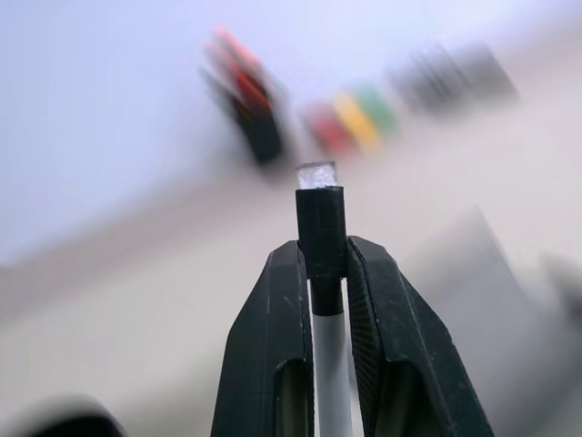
Prompt: Estimate how far from the lens pixel 381,355 is.
Response: 2.4 inches.

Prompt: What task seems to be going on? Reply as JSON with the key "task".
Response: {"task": "gripping a pen-like object above a table"}

Prompt: Camera-to-pixel 325,282 range?
Response: 3.9 inches.

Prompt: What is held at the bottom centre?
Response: It is a slim, marker-like object with a pale body.

Prompt: Say the depth of the black marker at 321,219.
Response: 3.9 inches.

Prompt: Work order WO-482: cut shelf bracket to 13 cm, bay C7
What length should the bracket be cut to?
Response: The bracket should be cut to 13 cm.

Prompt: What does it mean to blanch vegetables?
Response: Boil briefly, then chill in ice water

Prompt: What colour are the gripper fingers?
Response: Black

